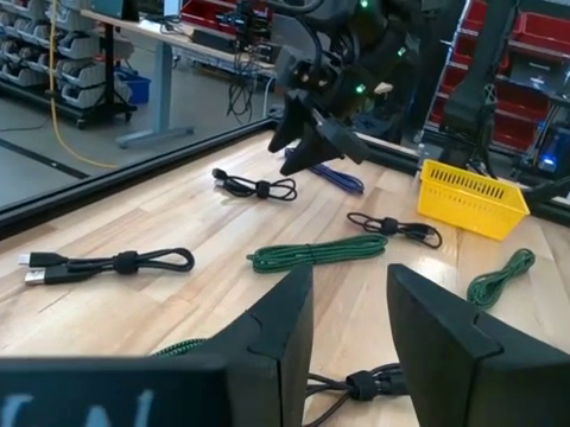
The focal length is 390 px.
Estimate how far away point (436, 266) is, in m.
0.452
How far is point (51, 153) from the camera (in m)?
2.369
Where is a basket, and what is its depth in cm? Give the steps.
Pixel: (474, 202)
Edge pixels: (420, 186), (522, 217)
Size in the image = sqrt((522 - 420)^2 + (217 - 186)^2) = 107 px
True size: about 14.2 cm
Distance = focal length * true size / size in the image = 390 * 14.2 / 107 = 51.8 cm
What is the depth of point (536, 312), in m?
0.413
